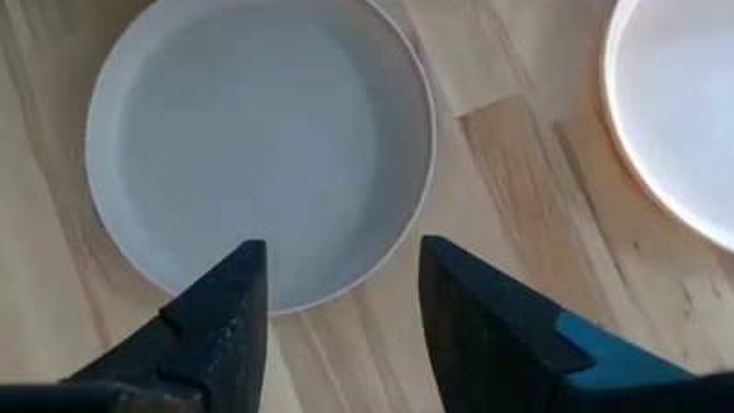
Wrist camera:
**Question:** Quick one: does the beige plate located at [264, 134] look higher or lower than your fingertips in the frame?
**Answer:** Higher.

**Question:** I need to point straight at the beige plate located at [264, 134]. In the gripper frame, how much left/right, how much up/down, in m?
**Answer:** Left 0.025 m and down 0.044 m.

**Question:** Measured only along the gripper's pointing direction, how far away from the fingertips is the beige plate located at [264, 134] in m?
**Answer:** Roughly 0.216 m.

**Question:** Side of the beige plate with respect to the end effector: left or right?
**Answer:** Left.

